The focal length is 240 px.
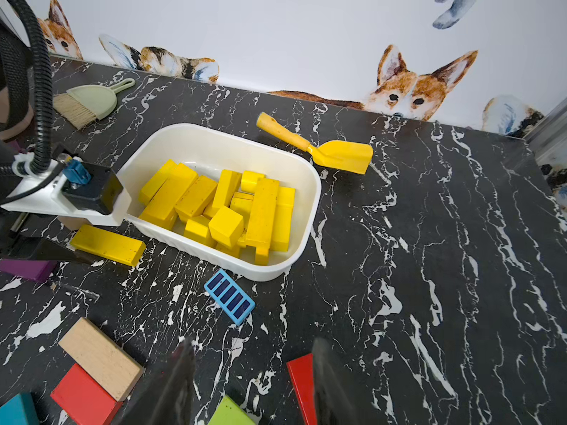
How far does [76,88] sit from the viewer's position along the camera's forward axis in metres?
0.44

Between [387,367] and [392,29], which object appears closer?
[387,367]

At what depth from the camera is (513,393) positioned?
10.69 inches

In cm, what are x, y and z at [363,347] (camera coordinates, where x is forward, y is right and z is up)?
(27.3, 8.5, -13.8)

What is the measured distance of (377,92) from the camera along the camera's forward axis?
51.2cm

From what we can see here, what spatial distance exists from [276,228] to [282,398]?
0.17m

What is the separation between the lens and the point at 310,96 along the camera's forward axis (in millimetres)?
537

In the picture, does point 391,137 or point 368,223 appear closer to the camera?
point 368,223

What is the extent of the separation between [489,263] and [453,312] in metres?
0.10

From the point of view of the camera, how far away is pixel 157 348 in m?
0.24

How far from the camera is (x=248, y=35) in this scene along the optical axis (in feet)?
1.55

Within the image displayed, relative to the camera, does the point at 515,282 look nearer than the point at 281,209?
No

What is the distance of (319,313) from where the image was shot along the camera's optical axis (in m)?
0.28

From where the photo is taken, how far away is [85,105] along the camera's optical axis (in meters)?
0.42

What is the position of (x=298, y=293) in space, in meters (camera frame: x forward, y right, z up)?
(0.294, 0.015, -0.092)

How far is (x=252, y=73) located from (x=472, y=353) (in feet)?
1.83

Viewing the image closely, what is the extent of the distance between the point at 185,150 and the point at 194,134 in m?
0.03
